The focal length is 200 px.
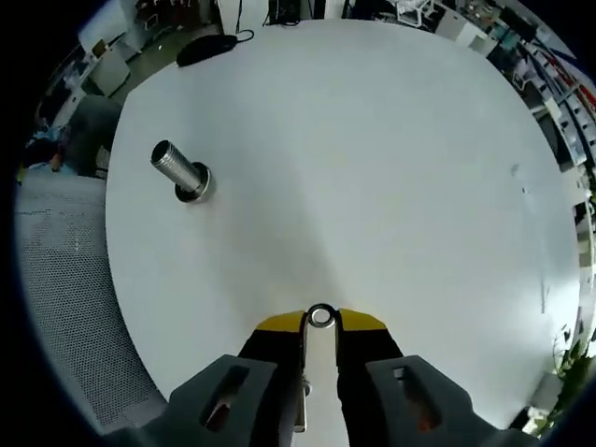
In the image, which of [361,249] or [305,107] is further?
[305,107]

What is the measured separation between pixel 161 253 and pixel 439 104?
0.382 meters

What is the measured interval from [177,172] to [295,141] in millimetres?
106

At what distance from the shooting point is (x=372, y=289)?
0.143 metres

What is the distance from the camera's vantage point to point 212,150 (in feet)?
0.566

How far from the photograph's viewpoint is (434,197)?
0.158 m

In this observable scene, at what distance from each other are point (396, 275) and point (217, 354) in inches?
6.60

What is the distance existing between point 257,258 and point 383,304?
10.8 cm

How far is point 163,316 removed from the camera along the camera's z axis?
14.0cm

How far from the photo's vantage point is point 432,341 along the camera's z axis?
12.9 centimetres

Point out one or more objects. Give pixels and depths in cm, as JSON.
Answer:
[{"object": "washer", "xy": [320, 316], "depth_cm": 11.6}, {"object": "stud", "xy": [179, 171], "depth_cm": 11.8}]

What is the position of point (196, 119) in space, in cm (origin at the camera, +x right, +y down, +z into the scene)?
(-11.9, -11.9, 18.3)

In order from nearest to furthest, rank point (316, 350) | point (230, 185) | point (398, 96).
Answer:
point (316, 350) → point (230, 185) → point (398, 96)

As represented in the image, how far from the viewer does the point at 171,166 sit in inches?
4.30

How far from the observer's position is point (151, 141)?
18.1 cm

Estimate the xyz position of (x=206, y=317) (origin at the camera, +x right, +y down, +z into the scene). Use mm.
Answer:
(-78, 78, 140)

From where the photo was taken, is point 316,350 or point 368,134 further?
point 368,134

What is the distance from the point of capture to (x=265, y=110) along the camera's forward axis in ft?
0.593
